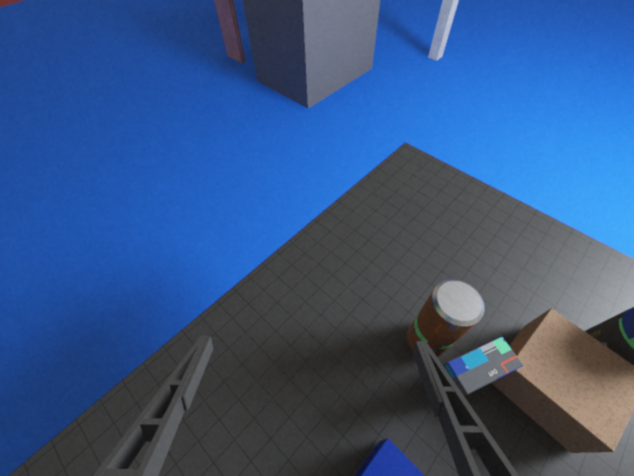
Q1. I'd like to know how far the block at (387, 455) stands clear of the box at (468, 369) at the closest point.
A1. 7.8 centimeters.

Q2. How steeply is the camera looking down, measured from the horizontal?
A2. 55°.

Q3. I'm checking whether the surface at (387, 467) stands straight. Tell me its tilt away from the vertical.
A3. 90°.

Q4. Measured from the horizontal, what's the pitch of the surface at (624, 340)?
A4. 90°.

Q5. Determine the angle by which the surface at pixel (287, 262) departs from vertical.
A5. 90°.

